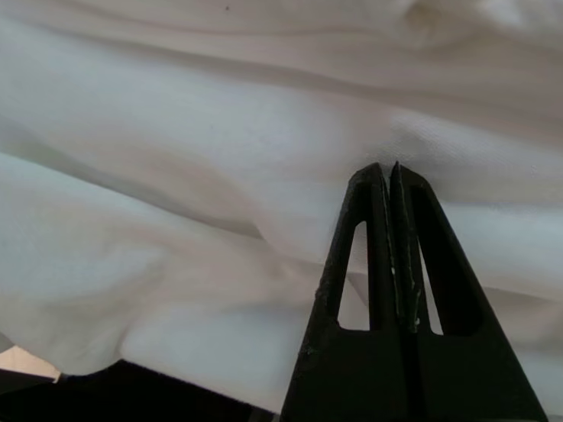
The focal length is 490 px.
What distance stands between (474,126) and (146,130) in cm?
8.6

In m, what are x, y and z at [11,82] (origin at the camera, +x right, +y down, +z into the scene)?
(-0.078, -0.038, 0.152)

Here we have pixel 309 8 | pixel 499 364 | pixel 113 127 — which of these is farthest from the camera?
pixel 113 127

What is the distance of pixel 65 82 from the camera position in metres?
0.14

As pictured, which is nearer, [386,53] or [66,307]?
[386,53]

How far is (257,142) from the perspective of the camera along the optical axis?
129 millimetres

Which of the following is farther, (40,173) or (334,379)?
(40,173)

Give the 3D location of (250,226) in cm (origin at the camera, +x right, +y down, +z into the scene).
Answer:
(-0.8, 0.4, 14.6)

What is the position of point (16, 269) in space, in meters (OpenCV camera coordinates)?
(-0.083, 0.018, 0.166)

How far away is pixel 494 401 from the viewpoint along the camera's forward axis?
0.07 metres

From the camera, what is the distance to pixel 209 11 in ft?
0.39

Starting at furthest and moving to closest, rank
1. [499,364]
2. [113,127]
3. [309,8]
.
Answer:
[113,127] → [309,8] → [499,364]

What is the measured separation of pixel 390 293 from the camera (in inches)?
3.58

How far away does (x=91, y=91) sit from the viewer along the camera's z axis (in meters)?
0.14

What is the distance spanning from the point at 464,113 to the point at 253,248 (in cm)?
7.5

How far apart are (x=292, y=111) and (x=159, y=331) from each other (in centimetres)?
9.3

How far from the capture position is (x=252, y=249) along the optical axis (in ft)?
0.50

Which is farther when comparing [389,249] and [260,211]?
[260,211]

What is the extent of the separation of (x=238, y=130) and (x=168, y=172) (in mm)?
27

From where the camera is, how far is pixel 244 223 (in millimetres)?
147

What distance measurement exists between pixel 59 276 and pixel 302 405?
117 mm

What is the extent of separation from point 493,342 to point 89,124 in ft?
0.39

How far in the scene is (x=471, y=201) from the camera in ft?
0.37
